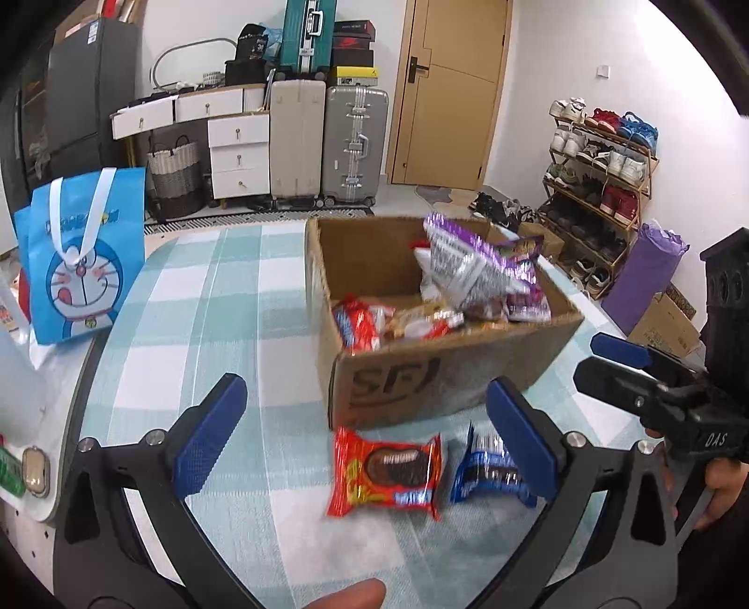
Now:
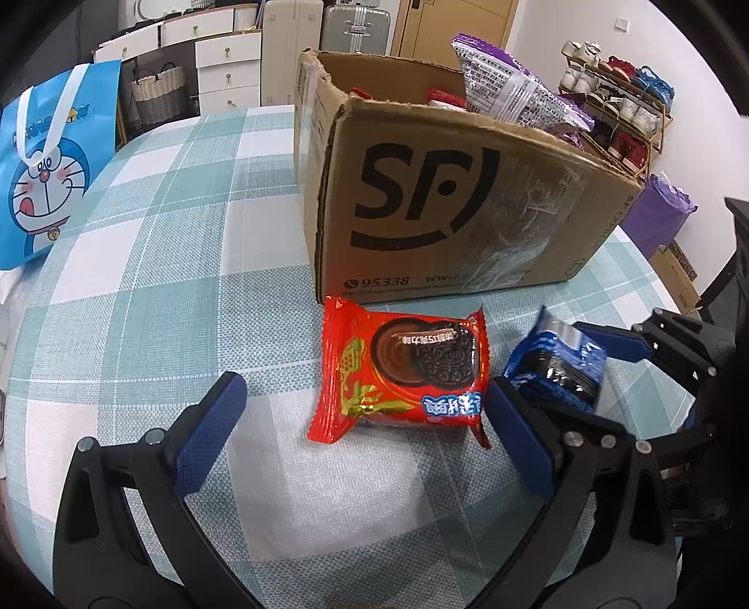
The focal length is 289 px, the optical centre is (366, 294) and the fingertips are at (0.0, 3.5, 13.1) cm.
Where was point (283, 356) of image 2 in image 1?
[309, 464]
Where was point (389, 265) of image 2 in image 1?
[375, 412]
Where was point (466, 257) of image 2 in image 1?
[430, 402]
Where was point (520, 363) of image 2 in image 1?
[462, 470]
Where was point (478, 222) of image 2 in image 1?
[433, 386]
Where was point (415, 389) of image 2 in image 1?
[390, 489]
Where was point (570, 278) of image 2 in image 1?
[531, 385]
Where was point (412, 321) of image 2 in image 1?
[390, 448]
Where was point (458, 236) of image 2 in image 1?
[419, 394]
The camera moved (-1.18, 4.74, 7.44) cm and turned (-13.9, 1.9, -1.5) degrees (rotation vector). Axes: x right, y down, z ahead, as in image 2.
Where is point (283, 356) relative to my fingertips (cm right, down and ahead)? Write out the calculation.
Match in image 1: (309, 464)
Lens distortion: too large to triangulate
Depth by eye ≈ 12.9 cm
Right of the camera ≈ -3.9 cm
Down from the camera ≈ 2.9 cm
From the fingertips = (right, down, depth) - fingertips = (-3.9, 2.9, 12.9) - (0.0, 3.5, 13.1) = (-3.9, -0.6, -0.2) cm
Between the fingers? maybe
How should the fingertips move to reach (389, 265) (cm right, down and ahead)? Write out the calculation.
Match in image 1: (375, 412)
Lens distortion: too large to triangulate
Depth by eye ≈ 12.7 cm
Right of the camera = (x - centre x) × depth / focal length = (389 - 366) × 12.7 / 289 = 1.0 cm
Down from the camera = (y - centre y) × depth / focal length = (265 - 294) × 12.7 / 289 = -1.3 cm
From the fingertips = (right, down, depth) - fingertips = (1.0, -1.3, 12.7) - (0.0, 3.5, 13.1) = (1.0, -4.8, -0.4) cm
Between the fingers? no
